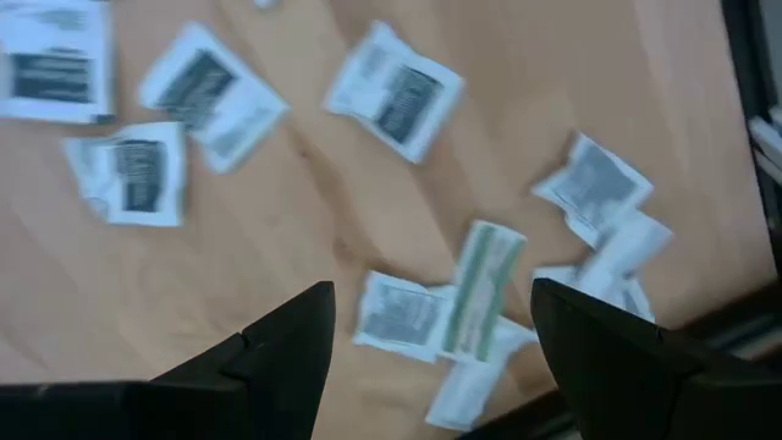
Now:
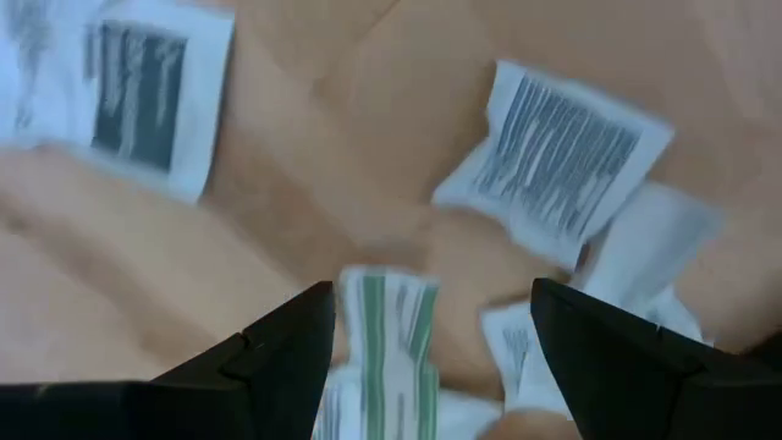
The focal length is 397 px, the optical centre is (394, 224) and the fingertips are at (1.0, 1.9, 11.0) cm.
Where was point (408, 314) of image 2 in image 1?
[502, 255]
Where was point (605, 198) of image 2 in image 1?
[615, 212]
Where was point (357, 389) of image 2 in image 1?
[451, 302]
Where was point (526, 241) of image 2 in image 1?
[573, 225]
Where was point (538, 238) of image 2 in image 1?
[579, 226]
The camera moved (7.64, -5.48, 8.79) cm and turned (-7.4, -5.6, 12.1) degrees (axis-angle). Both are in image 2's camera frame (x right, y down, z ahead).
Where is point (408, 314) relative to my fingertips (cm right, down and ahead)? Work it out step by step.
In image 1: (502, 255)
Lens distortion: small
Corrected for the turn = (502, 255) rotated by (7.4, 5.6, -12.1) degrees = (544, 176)
Parallax in y = 176 - 314 = -138 px
Pixels from centre = 176 - 224 = -48 px
Depth = (focal length * move down - pixels from centre * move ahead) / parallax = (397 * (-5.48) - (-48) * 8.79) / (-138) = (-2175.56 - (-421.92)) / (-138) = -1753.64 / (-138) = 12.7 cm
Right of the camera = (x - centre x) * depth / focal length = (408 - 394) * 12.7 / 397 = 0.4 cm
Down from the camera = (y - centre y) * depth / focal length = (314 - 224) * 12.7 / 397 = 2.9 cm
From the fingertips = (right, down, depth) - fingertips = (0.4, 2.9, 12.7) - (1.0, 1.9, 11.0) = (-0.6, 1.0, 1.7) cm
If I closed now, would that point be between the fingertips? maybe
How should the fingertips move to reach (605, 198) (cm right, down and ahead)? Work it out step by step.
In image 1: (615, 212)
Lens distortion: small
Corrected for the turn = (615, 212) rotated by (7.4, 5.6, -12.1) degrees = (660, 103)
Parallax in y = 103 - 198 = -95 px
Pixels from centre = 103 - 224 = -121 px
Depth = (focal length * move down - pixels from centre * move ahead) / parallax = (397 * (-5.48) - (-121) * 8.79) / (-95) = (-2175.56 - (-1063.59)) / (-95) = -1111.97 / (-95) = 11.7 cm
Right of the camera = (x - centre x) * depth / focal length = (605 - 394) * 11.7 / 397 = 6.2 cm
Down from the camera = (y - centre y) * depth / focal length = (198 - 224) * 11.7 / 397 = -0.8 cm
From the fingertips = (right, down, depth) - fingertips = (6.2, -0.8, 11.7) - (1.0, 1.9, 11.0) = (5.2, -2.7, 0.7) cm
If I closed now, would that point be between the fingertips? no
